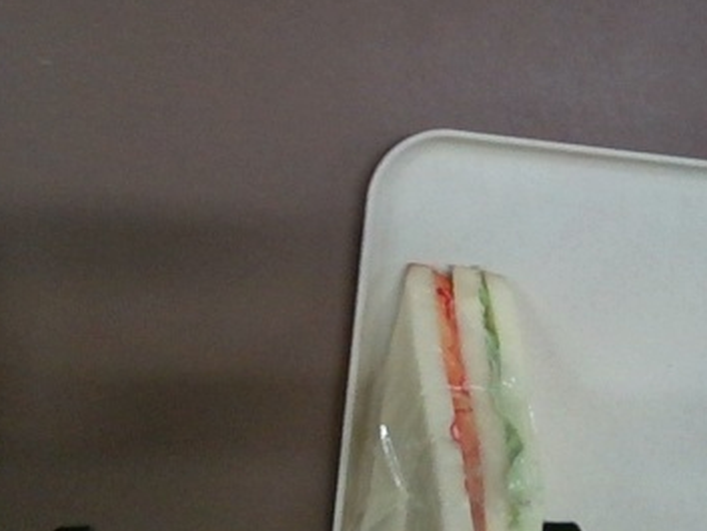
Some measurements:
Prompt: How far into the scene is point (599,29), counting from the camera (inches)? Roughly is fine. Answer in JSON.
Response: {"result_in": 13}

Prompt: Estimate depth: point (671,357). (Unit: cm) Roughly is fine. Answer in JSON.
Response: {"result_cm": 36}

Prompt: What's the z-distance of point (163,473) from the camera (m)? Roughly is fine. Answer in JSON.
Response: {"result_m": 0.38}

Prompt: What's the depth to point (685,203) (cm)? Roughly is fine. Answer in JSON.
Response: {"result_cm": 35}

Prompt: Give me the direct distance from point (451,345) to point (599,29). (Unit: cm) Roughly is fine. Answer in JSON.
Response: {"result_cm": 16}

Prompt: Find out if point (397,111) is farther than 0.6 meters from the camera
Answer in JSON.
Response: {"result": false}

